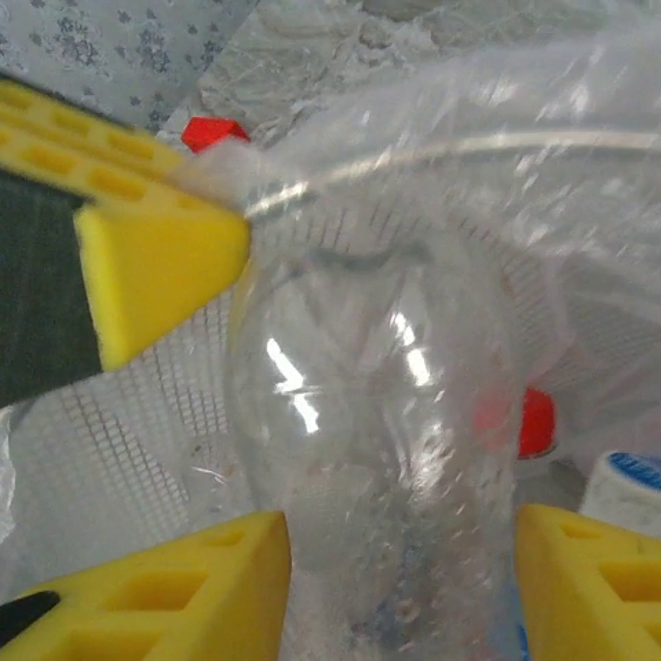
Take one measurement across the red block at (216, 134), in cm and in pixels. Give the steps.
Actual span ≈ 6.8 cm
Edge pixels: (182, 134), (248, 134)
Span in the image = 248 − 182 = 66 px
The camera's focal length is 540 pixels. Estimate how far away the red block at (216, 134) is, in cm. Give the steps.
Distance = focal length × actual span ÷ span in the image = 540 × 6.8 ÷ 66 = 55.6 cm
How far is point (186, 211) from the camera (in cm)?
11.0
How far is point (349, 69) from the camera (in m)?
0.55
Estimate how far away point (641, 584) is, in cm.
7.2
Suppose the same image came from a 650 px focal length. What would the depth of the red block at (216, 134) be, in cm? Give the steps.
Distance = focal length × actual span ÷ span in the image = 650 × 6.8 ÷ 66 = 67.0 cm
